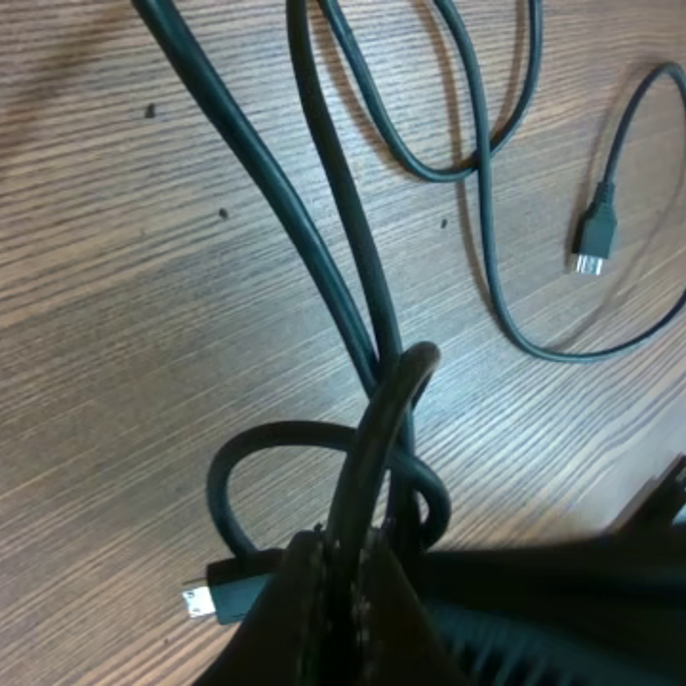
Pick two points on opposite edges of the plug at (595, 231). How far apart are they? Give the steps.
Real size ≈ 5.1 cm
Edge pixels: (586, 272), (608, 183)
Size in the image = √((608 - 586)² + (272 - 183)²) = 92 px
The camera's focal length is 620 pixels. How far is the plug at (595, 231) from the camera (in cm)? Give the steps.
Distance = focal length × real size / size in the image = 620 × 5.1 / 92 = 34.4 cm
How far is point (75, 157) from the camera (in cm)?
16.6
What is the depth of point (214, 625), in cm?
23.7
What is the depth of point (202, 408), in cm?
21.1
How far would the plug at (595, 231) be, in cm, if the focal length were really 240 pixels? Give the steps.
Distance = focal length × real size / size in the image = 240 × 5.1 / 92 = 13.3 cm
